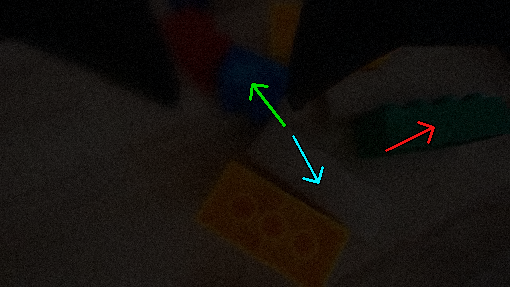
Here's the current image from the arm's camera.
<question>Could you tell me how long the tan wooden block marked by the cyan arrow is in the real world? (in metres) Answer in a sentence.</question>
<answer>I'd say 0.089 metres.</answer>
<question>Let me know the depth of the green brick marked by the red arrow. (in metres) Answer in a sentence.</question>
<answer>I'd say 0.122 metres.</answer>
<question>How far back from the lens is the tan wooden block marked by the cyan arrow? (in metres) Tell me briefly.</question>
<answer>Roughly 0.128 metres.</answer>
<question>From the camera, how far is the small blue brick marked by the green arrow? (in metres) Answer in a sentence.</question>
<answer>The depth is 0.119 metres.</answer>
